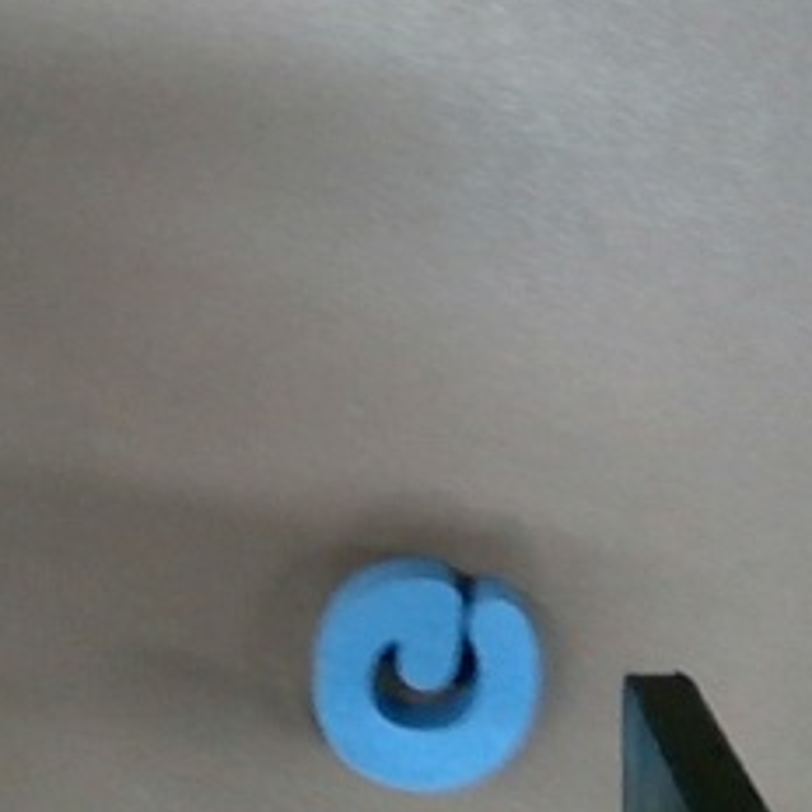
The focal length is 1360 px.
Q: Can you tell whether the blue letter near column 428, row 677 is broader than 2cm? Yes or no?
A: Yes
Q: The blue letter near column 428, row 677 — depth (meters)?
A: 0.189
